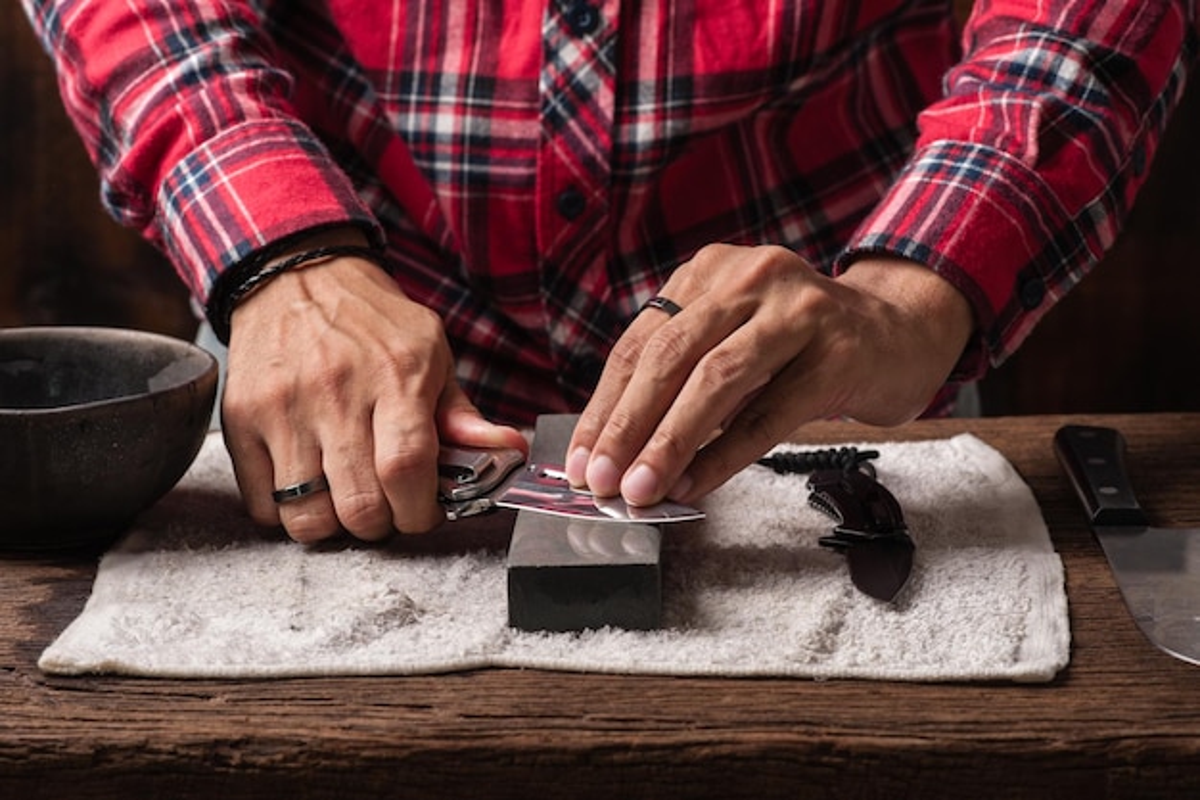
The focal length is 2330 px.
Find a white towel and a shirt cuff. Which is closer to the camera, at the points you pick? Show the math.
White towel: at (708, 589), depth ≈ 115.0 cm
Shirt cuff: at (976, 240), depth ≈ 131.9 cm
Depths: 115.0 < 131.9
Closer: white towel
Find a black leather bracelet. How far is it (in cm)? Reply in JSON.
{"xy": [267, 273], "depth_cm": 132.9}
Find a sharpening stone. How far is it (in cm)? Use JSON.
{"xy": [579, 561], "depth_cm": 110.9}
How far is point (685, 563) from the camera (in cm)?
118.1
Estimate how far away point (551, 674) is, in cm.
107.2
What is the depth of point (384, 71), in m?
1.496
